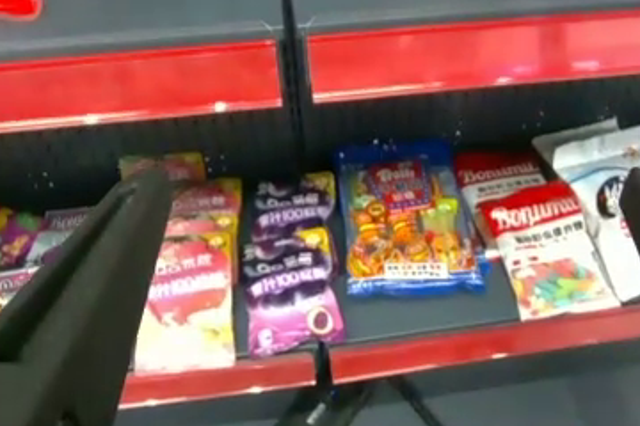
- the packets - width: 0.15 m
